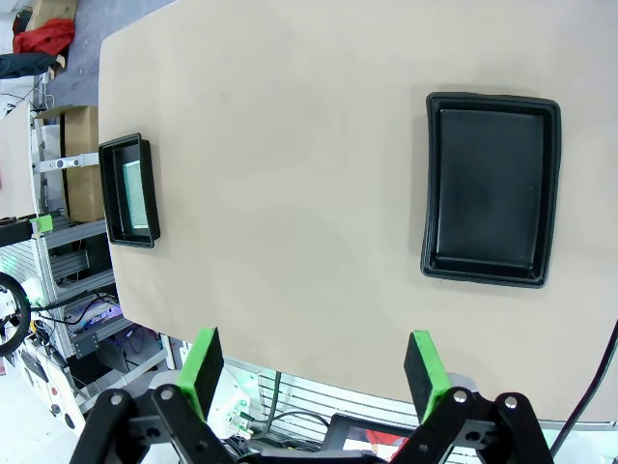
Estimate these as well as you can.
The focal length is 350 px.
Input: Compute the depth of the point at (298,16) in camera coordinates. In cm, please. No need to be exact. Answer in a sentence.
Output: The point at (298,16) is at a depth of 37 cm.
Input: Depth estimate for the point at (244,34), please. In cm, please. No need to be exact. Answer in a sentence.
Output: The depth of the point at (244,34) is 40 cm.
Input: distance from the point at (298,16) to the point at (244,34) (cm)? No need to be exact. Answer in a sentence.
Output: Measured in 3D, the distance from the point at (298,16) to the point at (244,34) is 8 cm.
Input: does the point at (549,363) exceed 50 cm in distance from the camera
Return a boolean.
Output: False
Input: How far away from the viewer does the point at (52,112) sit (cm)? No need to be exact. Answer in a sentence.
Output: Seen from the camera, the point at (52,112) lies at a depth of 137 cm.
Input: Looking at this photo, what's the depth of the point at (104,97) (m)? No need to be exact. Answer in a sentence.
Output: From the viewpoint of this photo, the point at (104,97) is 0.55 m away.
